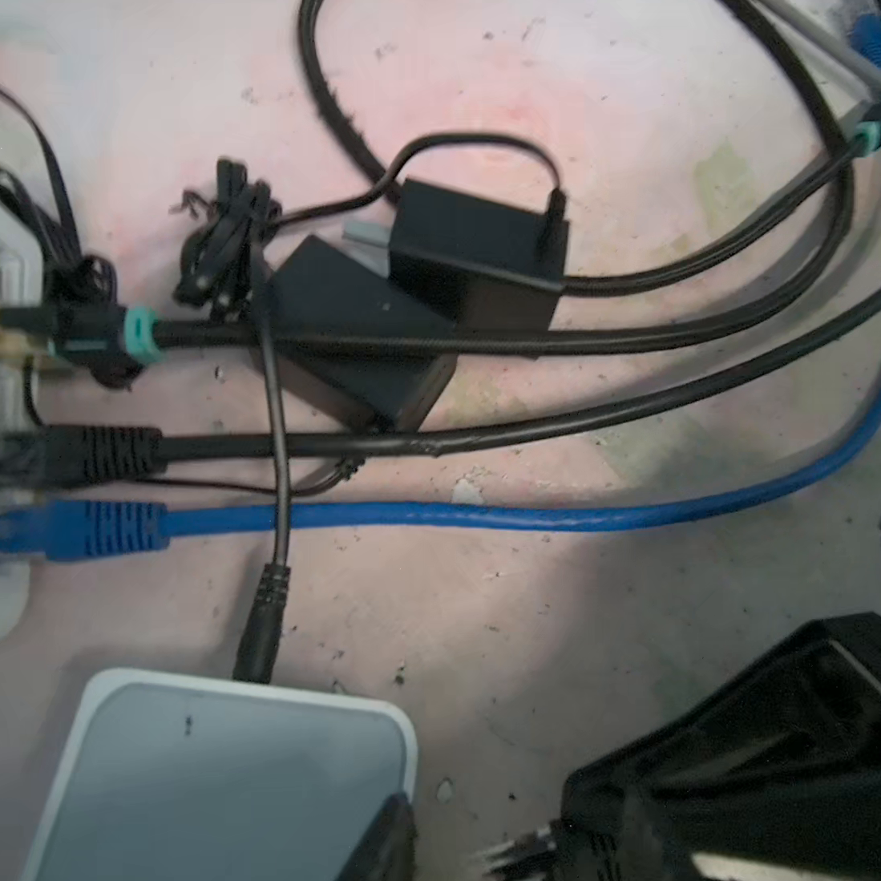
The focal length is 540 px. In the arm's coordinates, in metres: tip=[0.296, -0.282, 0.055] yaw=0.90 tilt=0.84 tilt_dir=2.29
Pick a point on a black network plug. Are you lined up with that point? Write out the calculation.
Black network plug: at (514, 878)
Where the gripper would land if it went straight down: (470, 786)
Gap right in the image ≈ 0.007 m
Gap up in the image ≈ -0.016 m
Image right, in the arm's axes = (cos(yaw), sin(yaw)) = (cos(0.90), sin(0.90)) = (0.622, 0.783)
Image up, in the arm's axes = (-sin(yaw), cos(yaw)) = (-0.783, 0.622)
Move = gap right × image right + gap up × image up = 0.007 × (0.622, 0.783) + (-0.016) × (-0.783, 0.622) = (0.017, -0.004) m
Goal = tip + move = (0.296, -0.282) + (0.017, -0.004) = (0.313, -0.286) m
Distance to move = √(0.017² + (-0.004)²) = 0.017 m
Lined up (within 0.02 m)? 0.017 < 0.02, so yes
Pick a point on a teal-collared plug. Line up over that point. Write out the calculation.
Teal-collared plug: at (97, 335)
Where the gripper would land if it went straight down: (470, 786)
Gap right in the image ≈ -0.094 m
Gap up in the image ≈ 0.094 m
Image right, in the arm's axes = (cos(yaw), sin(yaw)) = (cos(0.90), sin(0.90)) = (0.622, 0.783)
Image up, in the arm's axes = (-sin(yaw), cos(yaw)) = (-0.783, 0.622)
Move = gap right × image right + gap up × image up = -0.094 × (0.622, 0.783) + 0.094 × (-0.783, 0.622) = (-0.132, -0.015) m
Goal = tip + move = (0.296, -0.282) + (-0.132, -0.015) = (0.164, -0.297) m
Distance to move = √((-0.132)² + (-0.015)²) = 0.133 m
Lined up before the move (within 0.02 m)? 0.133 ≥ 0.02, so no
